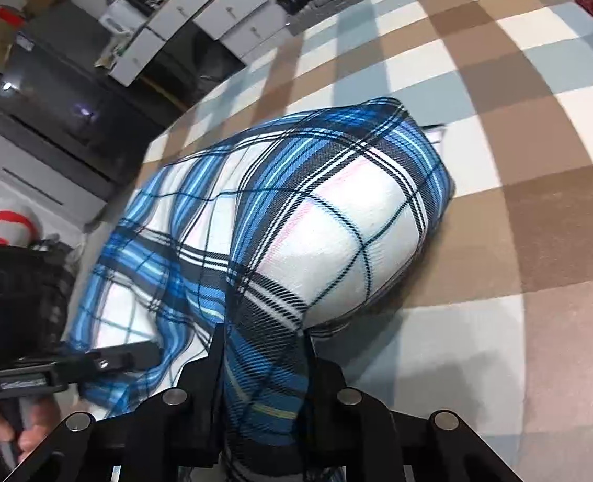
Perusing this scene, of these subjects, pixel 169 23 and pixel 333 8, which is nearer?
pixel 333 8

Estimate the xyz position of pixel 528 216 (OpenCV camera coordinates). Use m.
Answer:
(0.120, -0.013, 0.134)

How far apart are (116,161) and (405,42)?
7.151ft

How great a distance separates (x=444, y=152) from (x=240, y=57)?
1.43 meters

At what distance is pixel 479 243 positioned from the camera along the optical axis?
0.481 feet

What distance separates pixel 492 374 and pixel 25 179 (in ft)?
10.31

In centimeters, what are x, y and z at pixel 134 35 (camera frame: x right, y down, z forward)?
(-73.8, -99.3, 116.1)

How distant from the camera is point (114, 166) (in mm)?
1975

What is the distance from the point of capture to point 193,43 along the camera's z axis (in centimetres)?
156.4

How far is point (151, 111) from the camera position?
1.59 m

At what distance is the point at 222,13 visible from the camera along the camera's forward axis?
3.663 feet

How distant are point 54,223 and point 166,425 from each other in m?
3.17

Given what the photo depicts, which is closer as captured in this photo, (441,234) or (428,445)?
(428,445)

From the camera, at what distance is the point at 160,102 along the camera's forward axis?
1.63 meters

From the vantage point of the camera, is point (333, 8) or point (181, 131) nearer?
point (181, 131)

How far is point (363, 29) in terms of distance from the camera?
34.0cm

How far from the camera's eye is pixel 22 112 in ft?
4.83

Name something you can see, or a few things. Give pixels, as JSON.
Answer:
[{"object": "garment", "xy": [305, 221]}]
